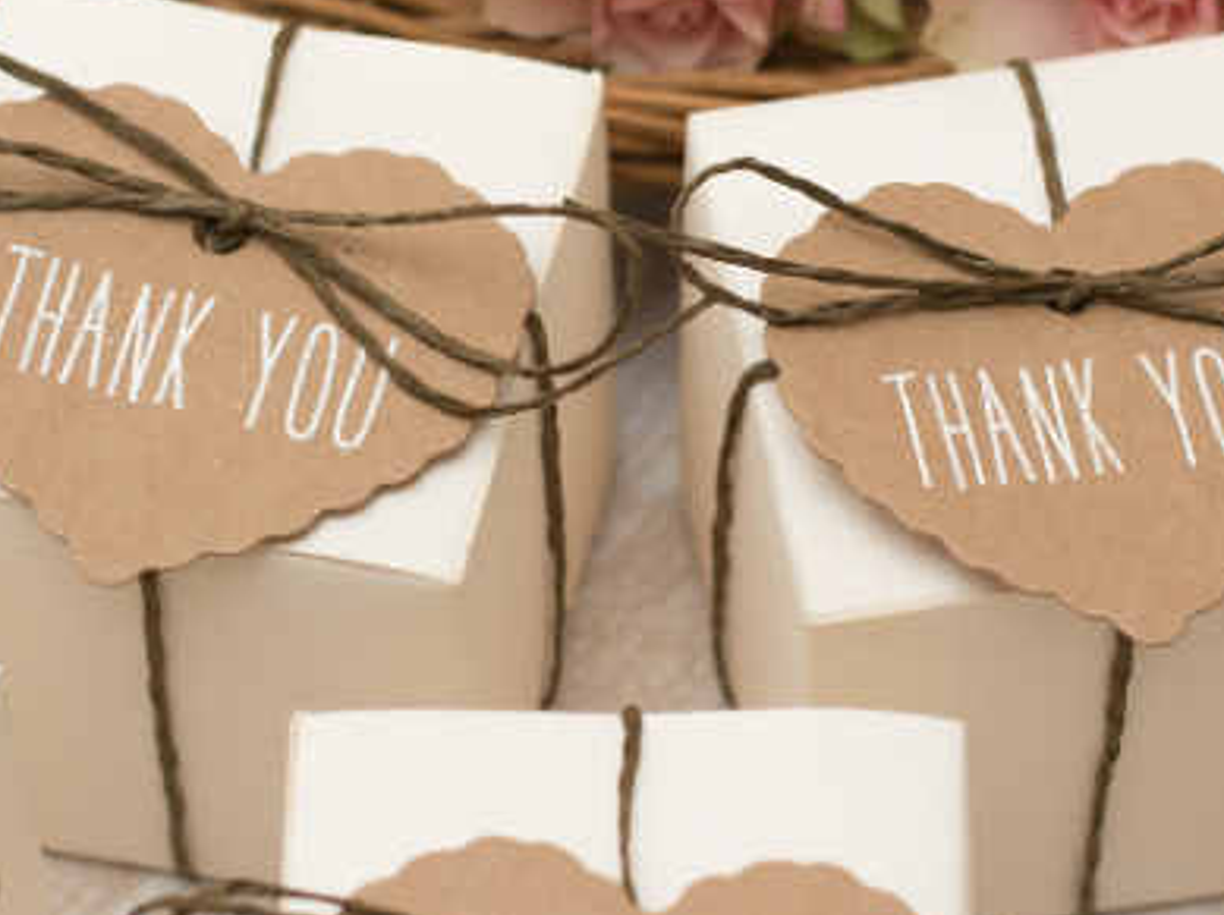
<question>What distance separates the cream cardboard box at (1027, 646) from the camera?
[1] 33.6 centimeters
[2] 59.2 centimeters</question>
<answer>[1] 33.6 centimeters</answer>
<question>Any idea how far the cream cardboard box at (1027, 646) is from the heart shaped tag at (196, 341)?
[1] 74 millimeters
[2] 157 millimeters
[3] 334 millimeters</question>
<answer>[1] 74 millimeters</answer>
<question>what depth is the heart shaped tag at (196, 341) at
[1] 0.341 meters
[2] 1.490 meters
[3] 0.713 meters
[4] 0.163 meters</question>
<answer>[1] 0.341 meters</answer>
